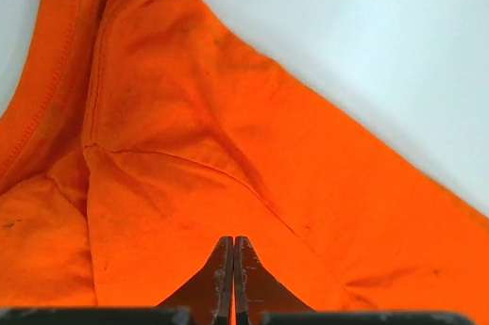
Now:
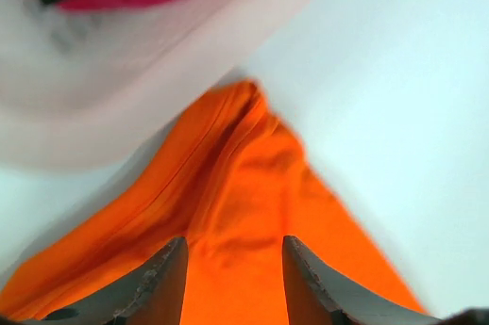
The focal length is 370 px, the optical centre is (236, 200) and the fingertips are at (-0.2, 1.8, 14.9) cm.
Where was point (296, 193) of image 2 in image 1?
[214, 67]
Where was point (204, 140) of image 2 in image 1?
[78, 26]
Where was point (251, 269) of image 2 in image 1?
[182, 171]
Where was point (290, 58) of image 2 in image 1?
out of view
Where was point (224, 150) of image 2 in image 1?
[101, 32]
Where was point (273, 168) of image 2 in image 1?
[173, 40]
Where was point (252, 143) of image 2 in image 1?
[131, 14]
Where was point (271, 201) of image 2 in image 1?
[182, 84]
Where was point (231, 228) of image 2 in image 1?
[140, 127]
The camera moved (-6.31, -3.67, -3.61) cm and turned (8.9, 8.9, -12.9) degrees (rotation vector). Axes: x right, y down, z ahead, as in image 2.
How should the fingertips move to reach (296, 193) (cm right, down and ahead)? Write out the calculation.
In image 1: (214, 67)
Lens distortion: small
Without the rotation = (214, 67) rotated by (-8.9, -8.9, 12.9) degrees = (181, 119)
Disparity in x = 181 - 296 = -115 px
Pixels from centre = 181 - 236 = -55 px
Depth = (focal length * move right - pixels from centre * move ahead) / disparity = (370 * (-6.31) - (-55) * (-3.61)) / (-115) = (-2334.7 - 198.55) / (-115) = -2533.25 / (-115) = 22.0 cm
Right of the camera = (x - centre x) * depth / focal length = (296 - 236) * 22.0 / 370 = 3.6 cm
Down from the camera = (y - centre y) * depth / focal length = (193 - 200) * 22.0 / 370 = -0.4 cm
From the fingertips = (right, down, depth) - fingertips = (3.6, -0.4, 22.0) - (-0.2, 1.8, 14.9) = (3.8, -2.2, 7.1) cm
Is that point where the fingertips would close? no
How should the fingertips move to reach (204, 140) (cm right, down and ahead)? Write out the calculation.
In image 1: (78, 26)
Lens distortion: small
Without the rotation = (78, 26) rotated by (-8.9, -8.9, 12.9) degrees = (57, 45)
Disparity in x = 57 - 204 = -147 px
Pixels from centre = 57 - 236 = -179 px
Depth = (focal length * move right - pixels from centre * move ahead) / disparity = (370 * (-6.31) - (-179) * (-3.61)) / (-147) = (-2334.7 - 646.19) / (-147) = -2980.89 / (-147) = 20.3 cm
Right of the camera = (x - centre x) * depth / focal length = (204 - 236) * 20.3 / 370 = -1.8 cm
Down from the camera = (y - centre y) * depth / focal length = (140 - 200) * 20.3 / 370 = -3.3 cm
From the fingertips = (right, down, depth) - fingertips = (-1.8, -3.3, 20.3) - (-0.2, 1.8, 14.9) = (-1.6, -5.1, 5.4) cm
Is that point where the fingertips would close? no
